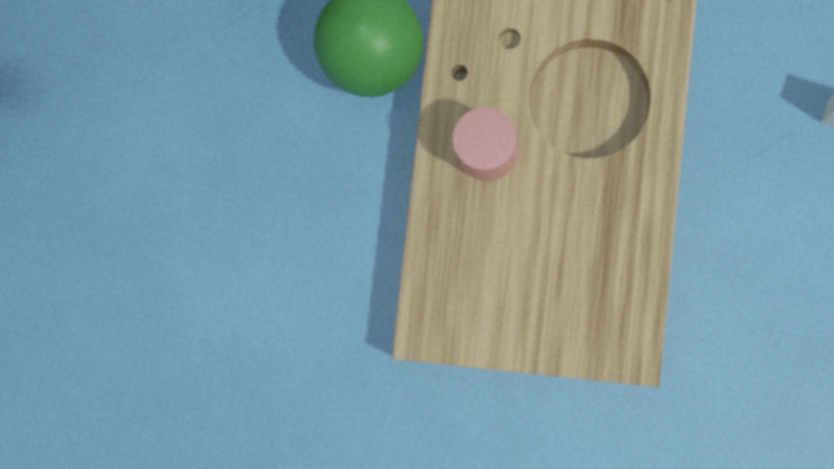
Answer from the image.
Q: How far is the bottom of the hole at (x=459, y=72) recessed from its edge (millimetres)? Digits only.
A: 11
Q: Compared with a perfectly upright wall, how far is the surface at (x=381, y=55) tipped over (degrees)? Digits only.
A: 51
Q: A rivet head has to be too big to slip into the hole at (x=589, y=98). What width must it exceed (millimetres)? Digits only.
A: 47
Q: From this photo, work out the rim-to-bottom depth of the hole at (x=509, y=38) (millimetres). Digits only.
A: 5
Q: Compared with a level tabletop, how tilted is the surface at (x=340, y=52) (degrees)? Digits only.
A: 36
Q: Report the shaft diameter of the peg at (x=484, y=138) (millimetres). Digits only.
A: 23
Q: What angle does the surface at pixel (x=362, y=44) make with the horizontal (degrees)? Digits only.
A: 21
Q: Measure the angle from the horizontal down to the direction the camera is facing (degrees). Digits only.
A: 80
